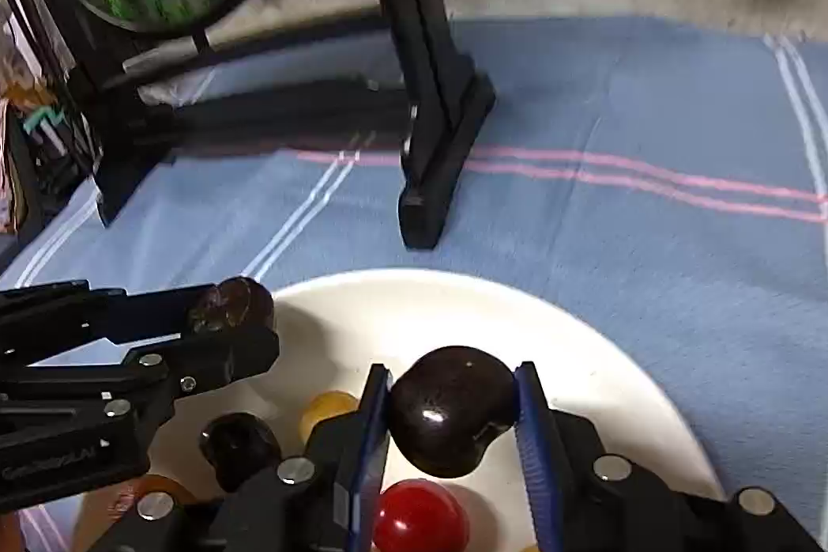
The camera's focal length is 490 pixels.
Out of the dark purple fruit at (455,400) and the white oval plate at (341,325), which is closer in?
the dark purple fruit
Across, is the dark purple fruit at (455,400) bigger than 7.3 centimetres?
no
